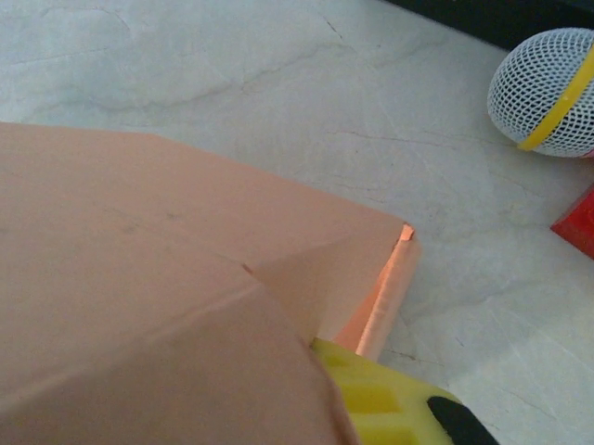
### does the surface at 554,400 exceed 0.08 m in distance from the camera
Yes.

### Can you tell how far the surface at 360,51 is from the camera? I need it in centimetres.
About 22.0 cm.

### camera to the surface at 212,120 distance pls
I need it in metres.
About 0.240 m.

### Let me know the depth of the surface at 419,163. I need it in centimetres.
About 19.6 cm.

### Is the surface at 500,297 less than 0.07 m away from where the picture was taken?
No.

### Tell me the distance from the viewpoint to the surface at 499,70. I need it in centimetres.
About 16.6 cm.

